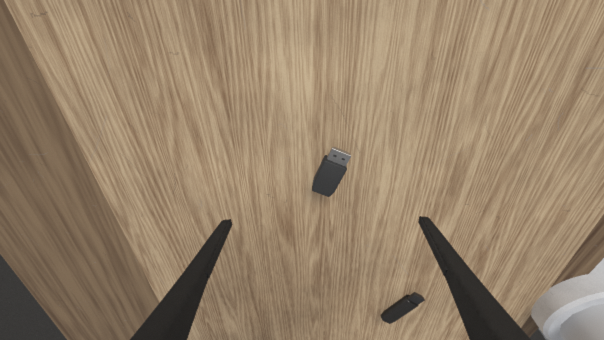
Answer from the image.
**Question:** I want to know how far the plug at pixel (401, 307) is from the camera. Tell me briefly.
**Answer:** Roughly 25.8 centimeters.

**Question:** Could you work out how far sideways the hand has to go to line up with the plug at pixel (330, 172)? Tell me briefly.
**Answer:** Best guess: 0.4 centimeters to the right.

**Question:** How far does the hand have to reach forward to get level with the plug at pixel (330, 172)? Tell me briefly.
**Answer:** The plug at pixel (330, 172): 3.6 centimeters.

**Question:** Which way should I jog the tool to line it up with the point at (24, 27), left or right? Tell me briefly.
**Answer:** Left for the point at (24, 27).

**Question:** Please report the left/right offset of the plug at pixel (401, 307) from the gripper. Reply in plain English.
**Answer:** Roughly 7.7 centimeters to the right for the plug at pixel (401, 307).

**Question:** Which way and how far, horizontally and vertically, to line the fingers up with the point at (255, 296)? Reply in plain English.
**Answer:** 6.9 centimeters to the left and 14.1 centimeters down in the tool frame.

